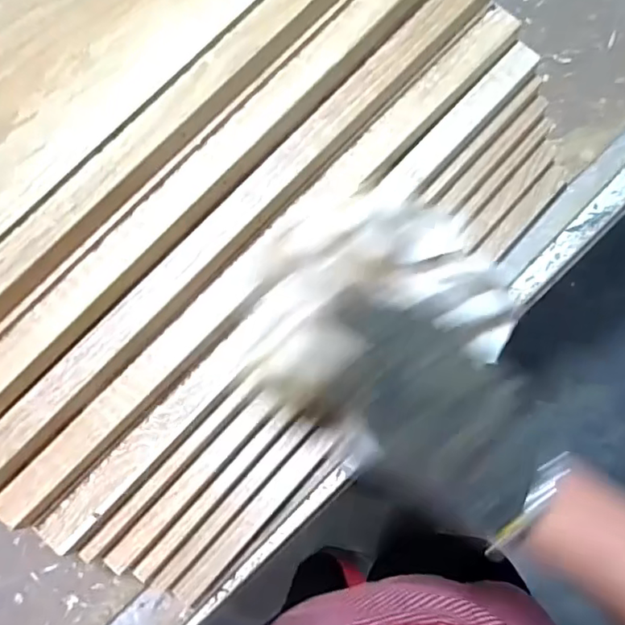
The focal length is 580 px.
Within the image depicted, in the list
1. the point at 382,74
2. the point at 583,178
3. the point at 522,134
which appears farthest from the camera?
the point at 583,178

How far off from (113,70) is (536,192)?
0.288 metres

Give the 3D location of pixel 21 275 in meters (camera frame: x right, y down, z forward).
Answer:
(-0.134, -0.016, 0.281)

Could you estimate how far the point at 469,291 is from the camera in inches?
14.05

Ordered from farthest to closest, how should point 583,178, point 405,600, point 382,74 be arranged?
point 405,600, point 583,178, point 382,74

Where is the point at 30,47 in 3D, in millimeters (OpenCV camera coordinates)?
(-141, -132, 311)

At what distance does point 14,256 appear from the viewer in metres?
0.280

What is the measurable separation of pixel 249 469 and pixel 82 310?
0.141 m

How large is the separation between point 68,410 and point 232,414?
0.283 feet

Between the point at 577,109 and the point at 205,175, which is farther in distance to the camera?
the point at 577,109

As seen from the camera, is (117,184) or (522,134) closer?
(117,184)

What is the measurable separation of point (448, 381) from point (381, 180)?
13.2cm

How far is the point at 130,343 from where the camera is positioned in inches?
11.96

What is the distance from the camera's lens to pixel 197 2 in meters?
0.312

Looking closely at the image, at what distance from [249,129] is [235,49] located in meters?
0.038

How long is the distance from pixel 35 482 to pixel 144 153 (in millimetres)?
175

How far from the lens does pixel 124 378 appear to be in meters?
0.313

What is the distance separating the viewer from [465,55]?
1.138ft

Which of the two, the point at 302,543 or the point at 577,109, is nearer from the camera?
the point at 577,109

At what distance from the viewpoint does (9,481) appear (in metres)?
0.297

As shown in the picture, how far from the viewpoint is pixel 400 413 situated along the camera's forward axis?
277 mm

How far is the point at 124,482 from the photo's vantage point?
1.022 feet

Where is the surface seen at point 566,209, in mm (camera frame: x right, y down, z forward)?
(197, -79, 440)
